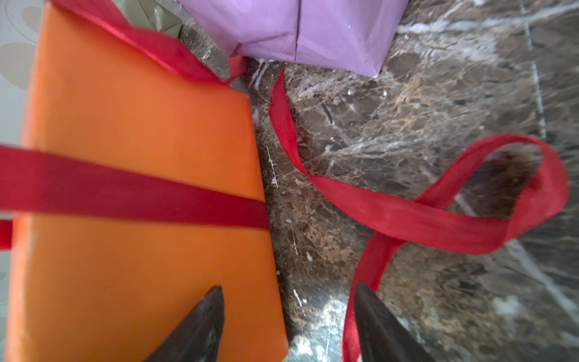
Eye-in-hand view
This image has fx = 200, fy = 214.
If the photo were rotated 180 degrees, which side would the red ribbon near [419, 221] end up on, left or right?
A. left B. right
A
Suppose a hand presses on the camera-view right side of the red ribbon near [419, 221] and shoves it sideways; will the red ribbon near [419, 221] go toward the gripper or away from the gripper?
A. away from the gripper B. toward the gripper
B
